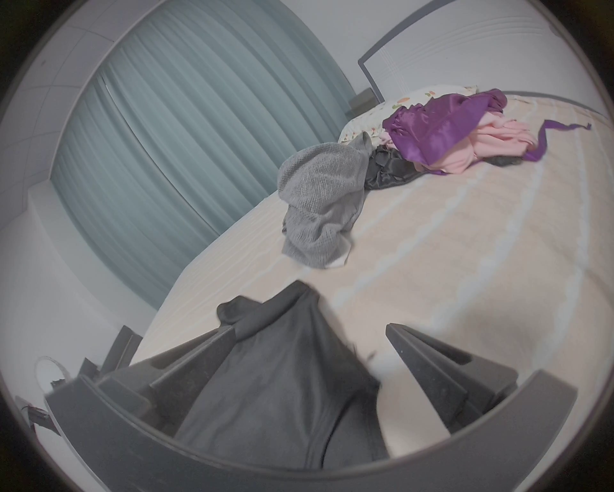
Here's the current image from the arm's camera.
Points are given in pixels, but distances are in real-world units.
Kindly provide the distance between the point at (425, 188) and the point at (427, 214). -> About 6.3 cm.
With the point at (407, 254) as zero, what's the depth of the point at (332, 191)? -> About 7.9 cm.
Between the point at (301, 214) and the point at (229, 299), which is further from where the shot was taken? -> The point at (229, 299).
